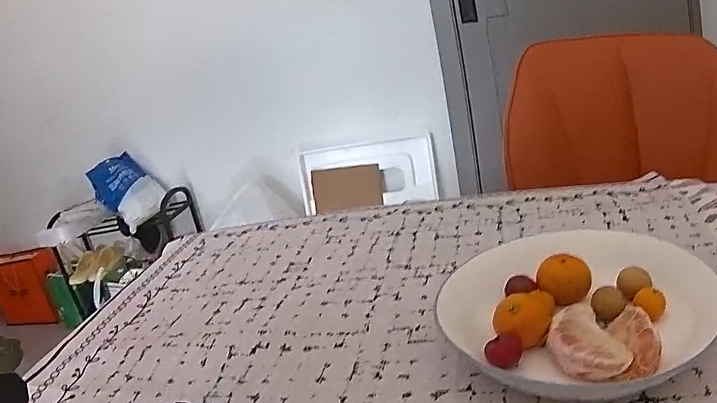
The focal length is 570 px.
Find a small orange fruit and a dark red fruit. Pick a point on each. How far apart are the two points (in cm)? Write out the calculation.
Small orange fruit: pixel (566, 277), depth ≈ 40.1 cm
Dark red fruit: pixel (503, 352), depth ≈ 34.8 cm
Gap across the image ≈ 7.6 cm
Depth gap = 40.1 − 34.8 = 5.3 cm
Distance = √(gap across the image² + depth gap²) = √(7.6² + 5.3²) = 9.3 cm
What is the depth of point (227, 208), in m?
1.90
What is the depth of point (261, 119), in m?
1.91
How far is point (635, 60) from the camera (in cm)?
83.4
